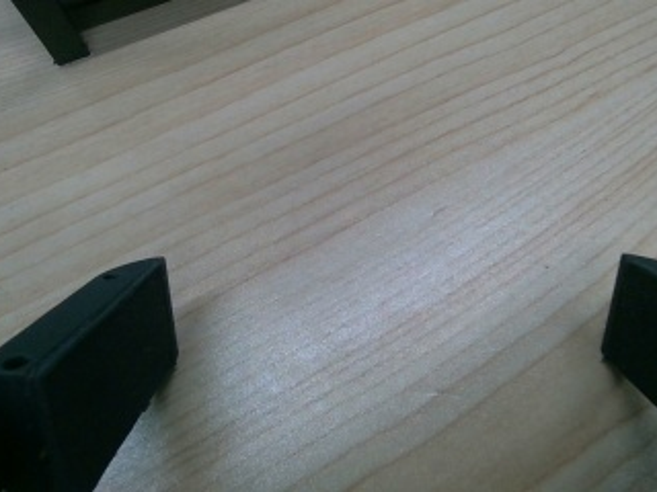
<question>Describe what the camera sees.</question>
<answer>The view looks down at a pale wooden surface with visible grain and a soft patch of reflected light. Two dark gripper fingers reach in from the left and right sides, with nothing between them. Part of a black object shows in the top left corner.</answer>
<question>Give me the depth of the point at (x=54, y=31).</question>
<answer>15.7 cm</answer>
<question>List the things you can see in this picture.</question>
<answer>A wooden surface, two dark gripper fingers, part of a black object</answer>
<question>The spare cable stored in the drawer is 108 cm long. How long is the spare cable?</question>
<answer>The spare cable is 108 cm long.</answer>
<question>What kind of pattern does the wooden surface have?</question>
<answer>It has thin wood grain lines running diagonally across it.</answer>
<question>Could you estimate how far pixel (x=335, y=462) is from the camera?</question>
<answer>10.4 cm</answer>
<question>distance the point at (x=54, y=31) and pixel (x=335, y=462)</question>
<answer>16.7 cm</answer>
<question>What's the depth of pixel (x=89, y=380) in this frame?</question>
<answer>6.6 cm</answer>
